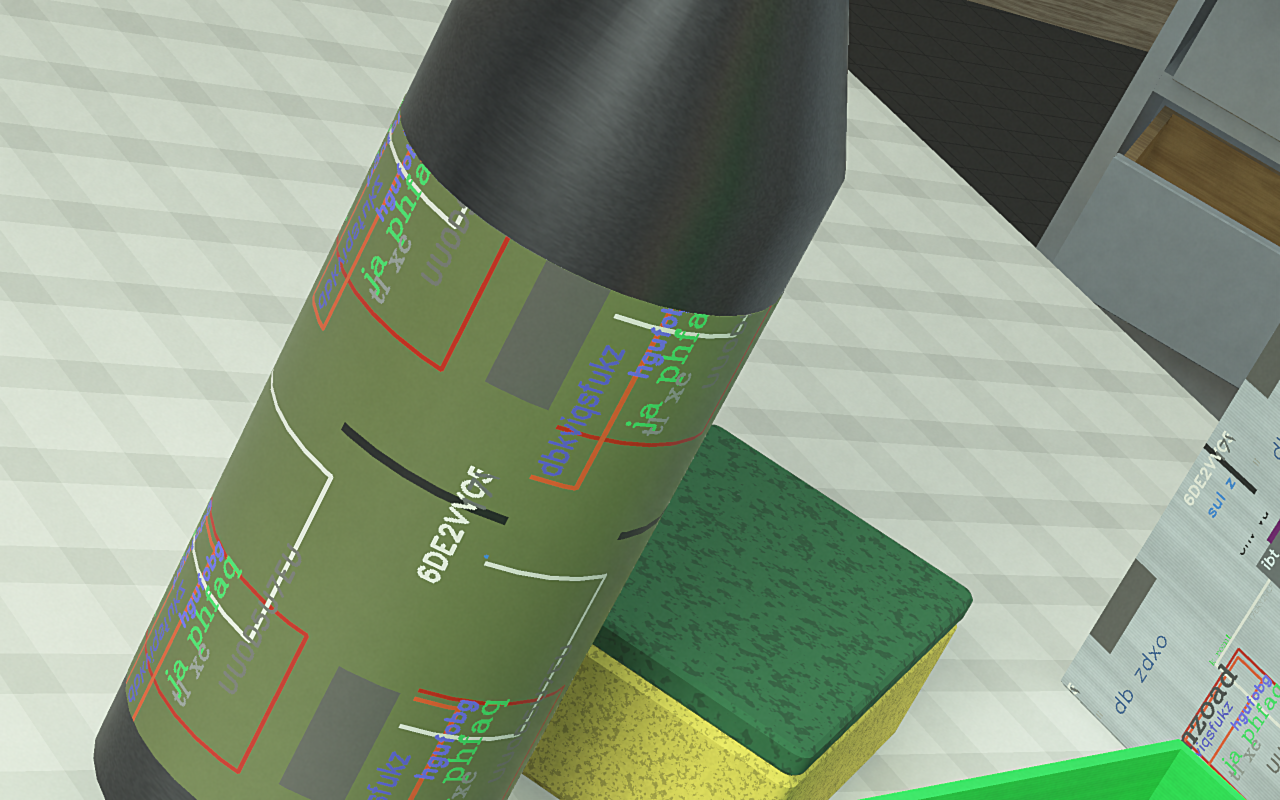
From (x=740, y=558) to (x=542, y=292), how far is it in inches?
6.70

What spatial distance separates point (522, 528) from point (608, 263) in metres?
0.048

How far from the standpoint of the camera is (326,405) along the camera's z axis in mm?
592

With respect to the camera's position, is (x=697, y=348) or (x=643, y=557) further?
(x=643, y=557)

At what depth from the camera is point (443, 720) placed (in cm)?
60.6

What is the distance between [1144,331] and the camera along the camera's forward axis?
2342 millimetres

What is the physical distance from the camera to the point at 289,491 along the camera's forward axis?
59.8cm

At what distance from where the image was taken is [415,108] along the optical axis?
0.583m

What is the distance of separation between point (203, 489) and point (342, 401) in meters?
0.153

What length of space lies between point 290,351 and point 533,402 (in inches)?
1.94

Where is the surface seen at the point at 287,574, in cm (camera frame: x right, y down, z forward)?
(-5.7, 2.8, 59.9)

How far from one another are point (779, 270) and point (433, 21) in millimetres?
440

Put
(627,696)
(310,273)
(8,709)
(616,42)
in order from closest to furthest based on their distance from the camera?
(616,42), (8,709), (627,696), (310,273)

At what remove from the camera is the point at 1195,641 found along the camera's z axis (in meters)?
0.811

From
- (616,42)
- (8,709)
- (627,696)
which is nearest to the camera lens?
(616,42)

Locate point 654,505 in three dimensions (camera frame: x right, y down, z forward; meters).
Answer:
(0.002, 0.017, 0.604)

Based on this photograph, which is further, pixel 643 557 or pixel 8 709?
pixel 643 557

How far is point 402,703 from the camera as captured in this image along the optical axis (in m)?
0.602

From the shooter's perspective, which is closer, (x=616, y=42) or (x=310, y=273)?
(x=616, y=42)

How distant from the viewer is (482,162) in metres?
0.568

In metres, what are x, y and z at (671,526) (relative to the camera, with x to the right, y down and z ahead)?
(0.006, 0.025, 0.728)

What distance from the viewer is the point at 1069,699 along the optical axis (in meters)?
0.833

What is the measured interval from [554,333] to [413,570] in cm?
4.8
